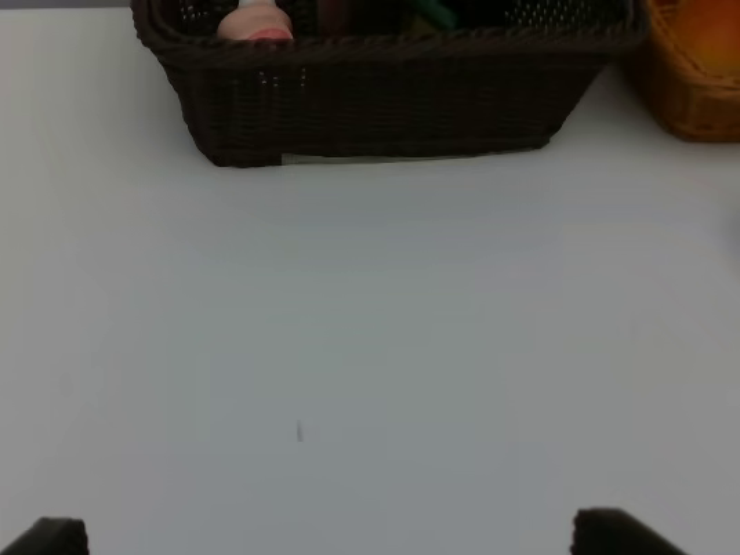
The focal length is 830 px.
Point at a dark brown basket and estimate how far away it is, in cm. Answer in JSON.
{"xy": [481, 90], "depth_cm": 51.0}
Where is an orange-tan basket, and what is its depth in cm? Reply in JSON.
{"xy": [695, 102], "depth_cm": 56.2}
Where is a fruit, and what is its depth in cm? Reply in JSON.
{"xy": [707, 24], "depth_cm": 61.5}
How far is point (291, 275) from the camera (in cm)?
51.0
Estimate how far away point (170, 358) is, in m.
0.466
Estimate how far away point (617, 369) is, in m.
0.483
